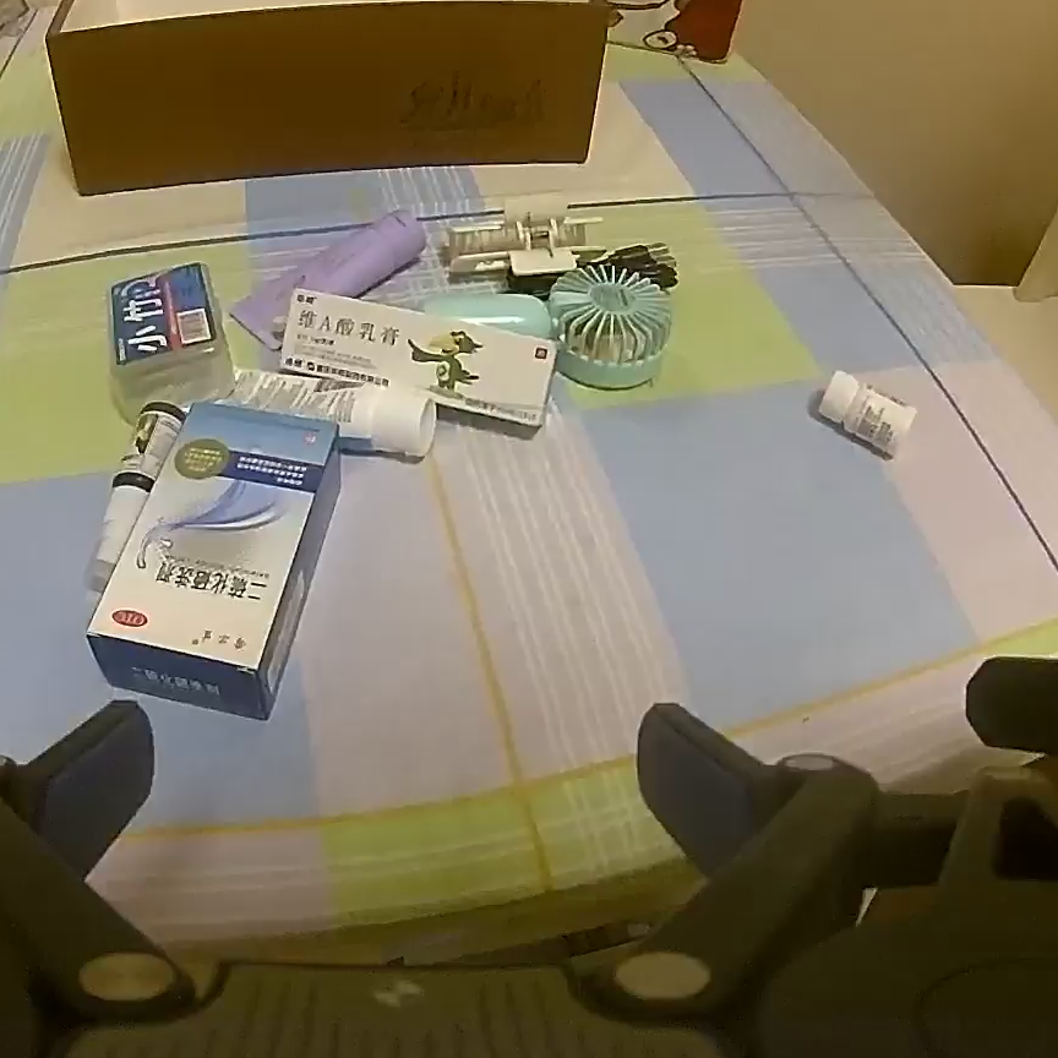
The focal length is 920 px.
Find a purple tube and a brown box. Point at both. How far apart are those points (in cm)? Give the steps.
Purple tube: at (390, 245), depth ≈ 48.8 cm
Brown box: at (225, 45), depth ≈ 48.5 cm
Difference across the image ≈ 15.9 cm
Depth difference = 48.8 - 48.5 = 0.3 cm
Straight-line distance = √(difference across the image² + depth difference²) = √(15.9² + 0.3²) = 15.9 cm
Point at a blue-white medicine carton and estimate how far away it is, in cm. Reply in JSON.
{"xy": [198, 609], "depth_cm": 31.3}
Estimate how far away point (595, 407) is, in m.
0.438
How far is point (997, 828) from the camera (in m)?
0.071
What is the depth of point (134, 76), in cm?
49.2
